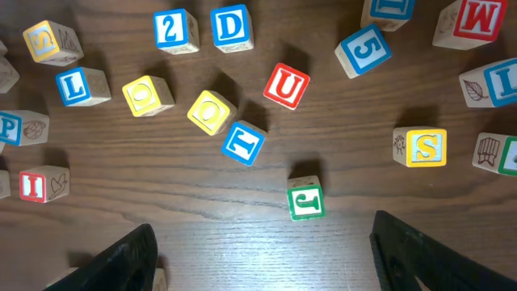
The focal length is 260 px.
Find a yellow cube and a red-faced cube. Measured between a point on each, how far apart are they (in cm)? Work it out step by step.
Yellow cube: at (148, 95), depth ≈ 23.4 cm
Red-faced cube: at (287, 83), depth ≈ 21.6 cm
Offset in the image plane ≈ 12.3 cm
Depth offset = 23.4 - 21.6 = 1.8 cm
Total distance = √(offset in the image plane² + depth offset²) = √(12.3² + 1.8²) = 12.4 cm
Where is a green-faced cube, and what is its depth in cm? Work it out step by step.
Location: (304, 187)
Opposite edges: (289, 200), (322, 195)
Apparent size = √((322 - 289)² + (200 - 195)²) = 33 px
Physical size ≈ 2.9 cm
Depth = focal length · physical size / apparent size = 260 · 2.9 / 33 = 22.8 cm
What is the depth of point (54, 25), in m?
0.24
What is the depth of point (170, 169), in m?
0.27
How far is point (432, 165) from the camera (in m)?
0.21
